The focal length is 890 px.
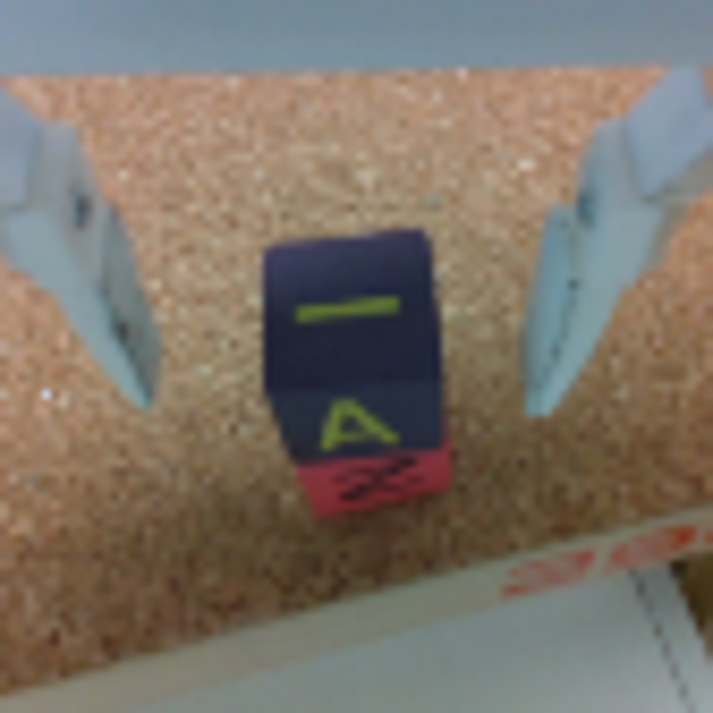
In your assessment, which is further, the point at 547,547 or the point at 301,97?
the point at 301,97

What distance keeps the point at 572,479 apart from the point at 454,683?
0.371 feet

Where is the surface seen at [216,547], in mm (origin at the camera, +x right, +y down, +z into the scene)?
(-38, 49, 228)

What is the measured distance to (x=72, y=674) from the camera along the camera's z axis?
0.215 m

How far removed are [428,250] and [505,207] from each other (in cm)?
10.3

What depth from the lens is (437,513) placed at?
0.747ft

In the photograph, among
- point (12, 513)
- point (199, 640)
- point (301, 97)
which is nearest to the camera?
point (199, 640)

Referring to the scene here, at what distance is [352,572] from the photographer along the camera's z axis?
0.727ft

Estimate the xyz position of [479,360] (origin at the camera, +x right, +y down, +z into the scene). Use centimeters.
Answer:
(3.2, 0.1, 24.9)

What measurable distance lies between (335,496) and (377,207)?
0.103 meters

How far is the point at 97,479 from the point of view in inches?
9.48

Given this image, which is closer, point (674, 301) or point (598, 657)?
point (674, 301)

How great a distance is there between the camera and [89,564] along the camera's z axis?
0.229 meters

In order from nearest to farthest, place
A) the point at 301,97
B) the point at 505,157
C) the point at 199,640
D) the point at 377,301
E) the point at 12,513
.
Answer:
the point at 377,301 → the point at 199,640 → the point at 12,513 → the point at 505,157 → the point at 301,97

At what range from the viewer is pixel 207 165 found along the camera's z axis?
297 mm

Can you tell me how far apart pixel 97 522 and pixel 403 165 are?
0.145 metres

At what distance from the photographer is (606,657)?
307mm

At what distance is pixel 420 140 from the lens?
29.4cm

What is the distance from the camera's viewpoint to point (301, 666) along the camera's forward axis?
12.23 inches

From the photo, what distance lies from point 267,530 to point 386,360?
7.8 centimetres

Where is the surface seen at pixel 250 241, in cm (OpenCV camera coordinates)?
(-3.6, -3.6, 27.9)

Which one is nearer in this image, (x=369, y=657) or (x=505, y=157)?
(x=505, y=157)
